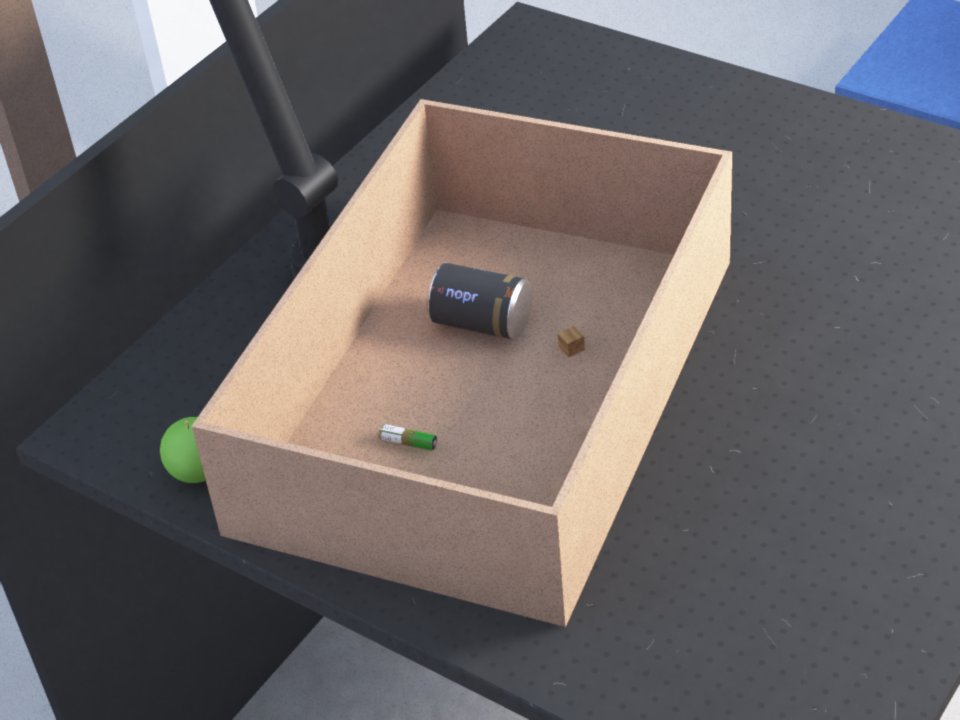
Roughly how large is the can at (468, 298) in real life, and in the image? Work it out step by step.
Physical size ≈ 12.4 cm
Opposite edges: (428, 290), (530, 311)
Apparent size = √((530 - 428)² + (311 - 290)²) = 104 px
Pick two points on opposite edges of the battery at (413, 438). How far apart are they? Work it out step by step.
Physical size ≈ 6.8 cm
Opposite edges: (379, 431), (436, 443)
Apparent size = √((436 - 379)² + (443 - 431)²) = 58 px
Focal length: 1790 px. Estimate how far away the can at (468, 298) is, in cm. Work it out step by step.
Depth = focal length · physical size / apparent size = 1790 · 12.4 / 104 = 213.4 cm
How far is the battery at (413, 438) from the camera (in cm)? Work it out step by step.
Depth = focal length · physical size / apparent size = 1790 · 6.8 / 58 = 209.9 cm
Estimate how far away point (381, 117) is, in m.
2.70
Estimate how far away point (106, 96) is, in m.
4.29
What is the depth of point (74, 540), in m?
2.42
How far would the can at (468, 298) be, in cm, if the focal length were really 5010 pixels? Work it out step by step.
Depth = focal length · physical size / apparent size = 5010 · 12.4 / 104 = 597.3 cm
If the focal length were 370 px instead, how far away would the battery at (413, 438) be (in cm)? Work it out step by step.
Depth = focal length · physical size / apparent size = 370 · 6.8 / 58 = 43.4 cm
